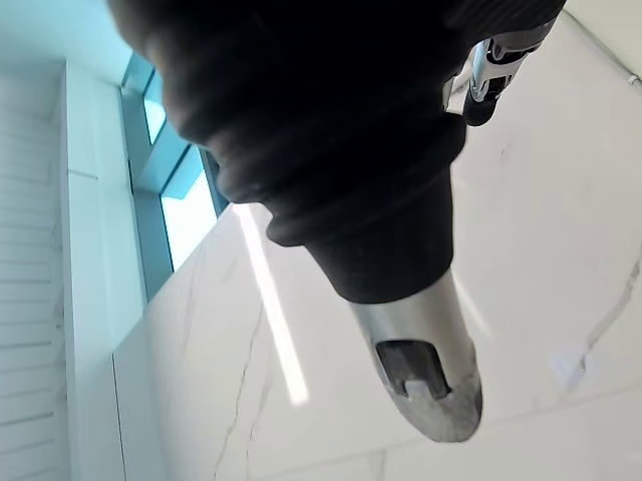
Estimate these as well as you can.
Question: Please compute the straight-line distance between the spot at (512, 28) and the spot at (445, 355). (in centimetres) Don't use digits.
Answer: seven centimetres

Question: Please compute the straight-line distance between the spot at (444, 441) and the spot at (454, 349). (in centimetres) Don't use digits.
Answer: three centimetres

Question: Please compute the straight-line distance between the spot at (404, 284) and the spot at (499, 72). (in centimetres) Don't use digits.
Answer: eleven centimetres

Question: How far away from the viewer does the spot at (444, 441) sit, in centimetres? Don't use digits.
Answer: eight centimetres

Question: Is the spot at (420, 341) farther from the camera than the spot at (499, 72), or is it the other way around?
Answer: the spot at (499, 72)

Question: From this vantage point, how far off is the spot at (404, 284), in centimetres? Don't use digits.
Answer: five centimetres

